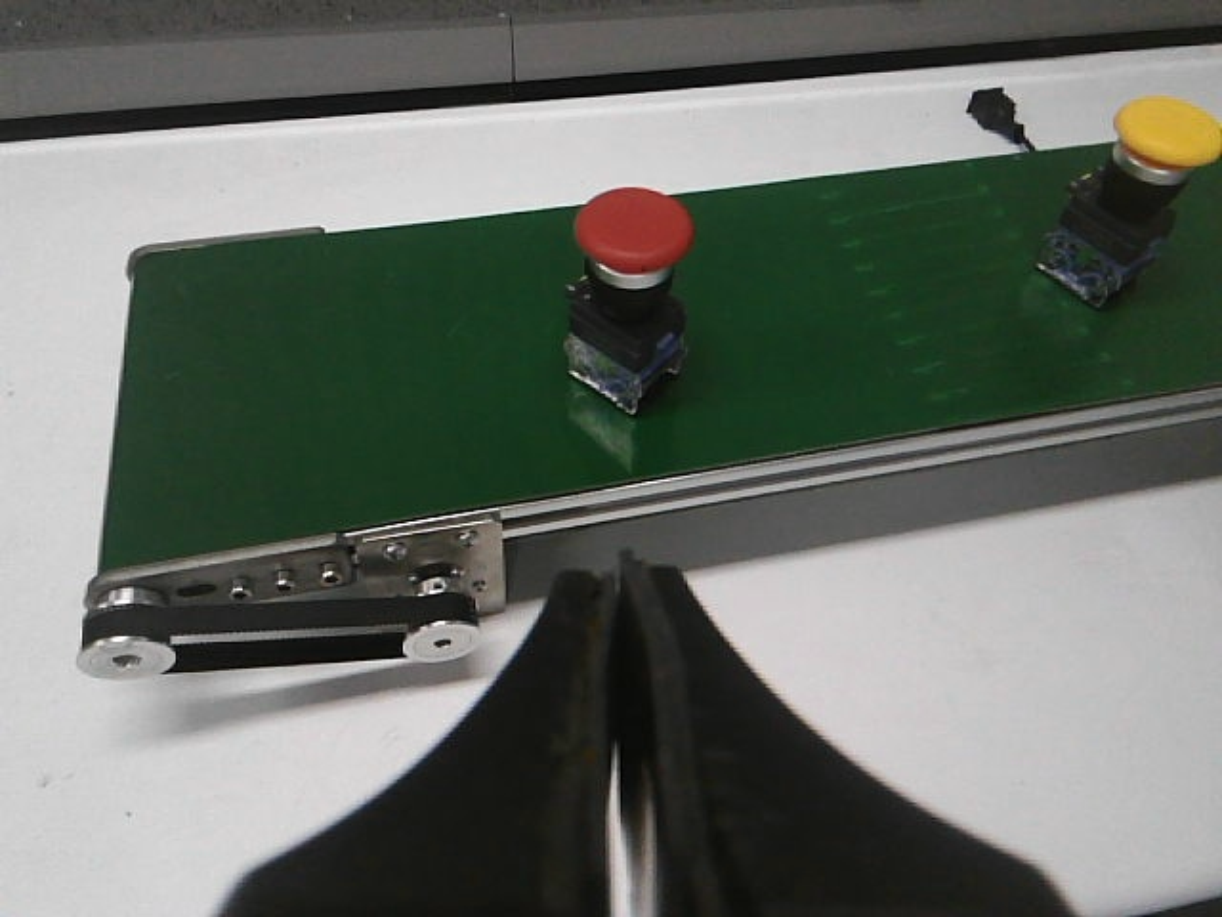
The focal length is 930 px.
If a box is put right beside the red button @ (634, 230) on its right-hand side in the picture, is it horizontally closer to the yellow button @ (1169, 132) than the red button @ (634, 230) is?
yes
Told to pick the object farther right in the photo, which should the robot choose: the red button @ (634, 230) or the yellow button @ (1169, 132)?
the yellow button
